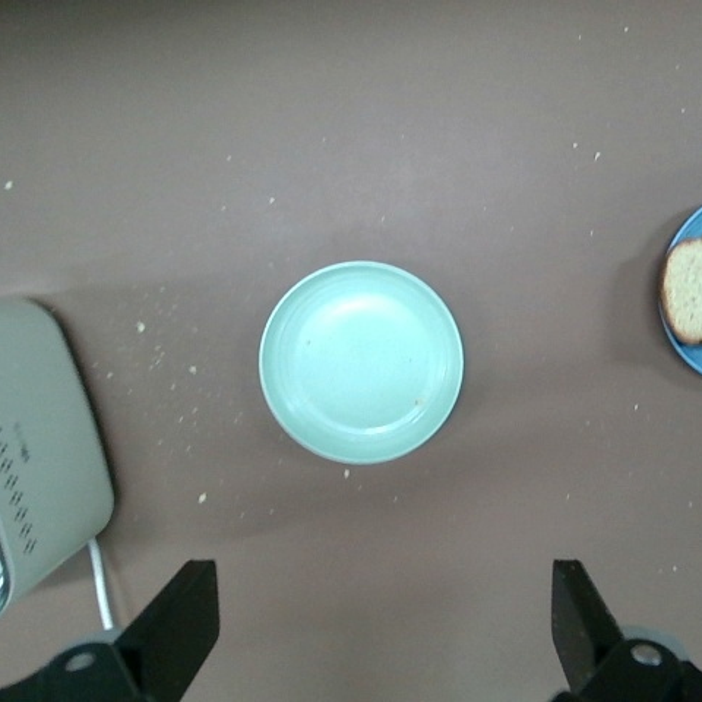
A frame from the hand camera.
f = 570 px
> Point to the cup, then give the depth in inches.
not visible
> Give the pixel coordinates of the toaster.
(15, 438)
